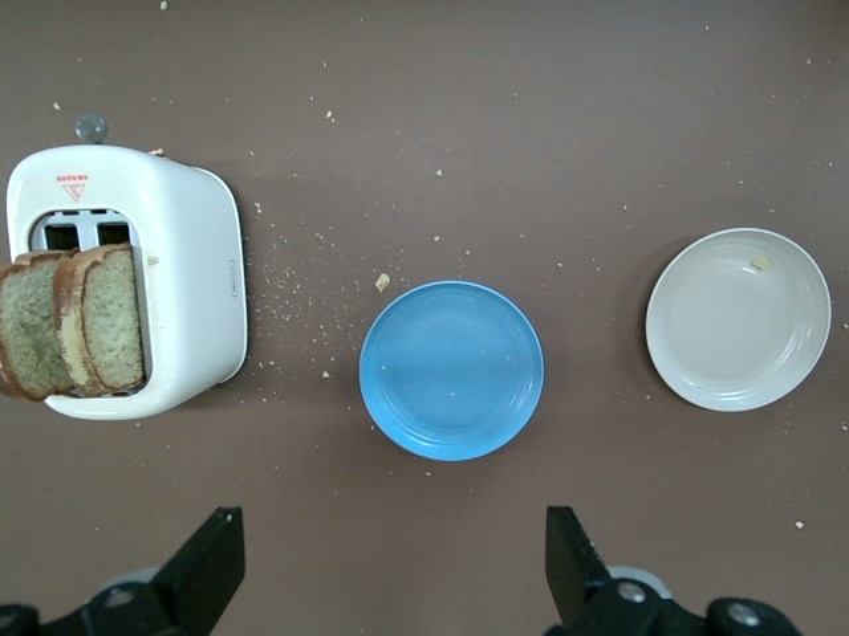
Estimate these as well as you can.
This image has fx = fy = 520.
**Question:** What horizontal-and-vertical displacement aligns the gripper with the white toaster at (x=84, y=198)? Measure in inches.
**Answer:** left: 10.1; up: 5.5

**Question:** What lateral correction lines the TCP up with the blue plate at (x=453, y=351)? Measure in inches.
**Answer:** right: 1.4

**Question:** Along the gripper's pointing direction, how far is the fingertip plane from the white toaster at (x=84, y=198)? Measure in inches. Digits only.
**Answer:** 9.5

